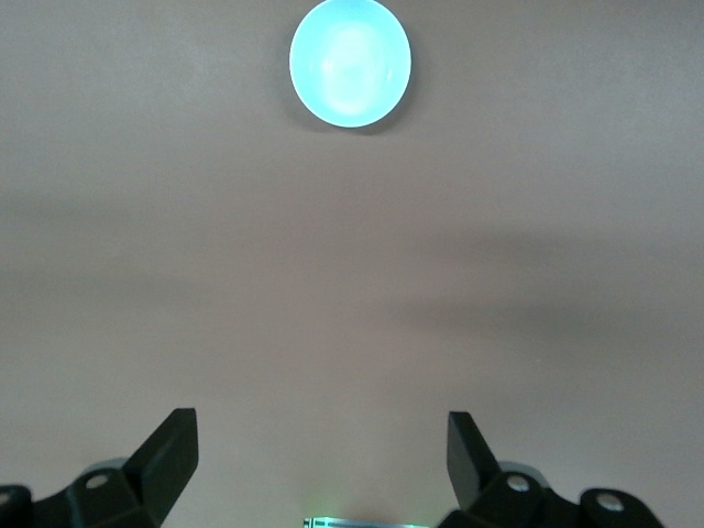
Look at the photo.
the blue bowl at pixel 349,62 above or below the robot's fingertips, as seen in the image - Above.
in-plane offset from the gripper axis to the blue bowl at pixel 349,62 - Right 0.01 m, up 0.24 m.
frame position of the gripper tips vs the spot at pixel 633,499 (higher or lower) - Higher.
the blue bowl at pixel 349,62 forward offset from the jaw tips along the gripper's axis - 0.32 m.
